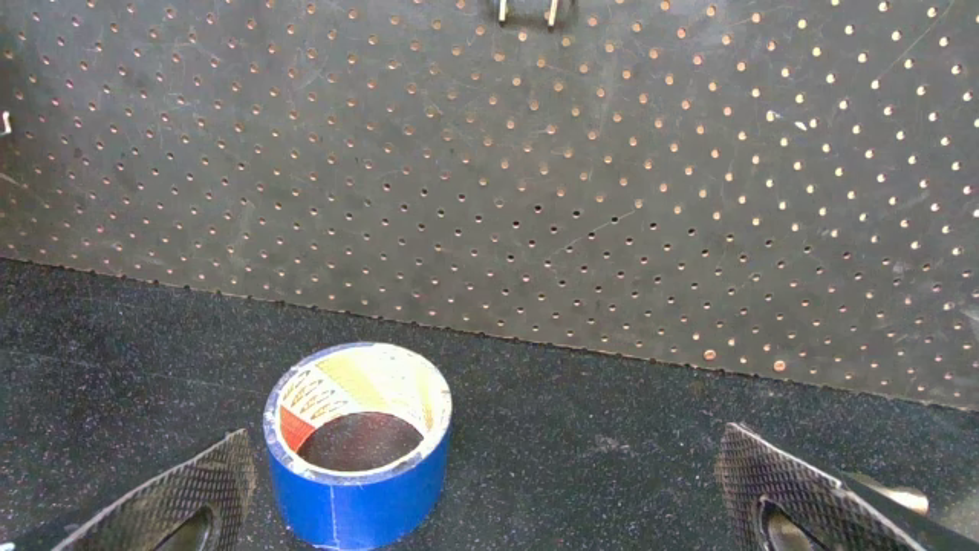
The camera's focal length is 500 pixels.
### With respect to the TCP, which is closer, the tape roll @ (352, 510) or the pegboard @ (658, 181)?
tape roll

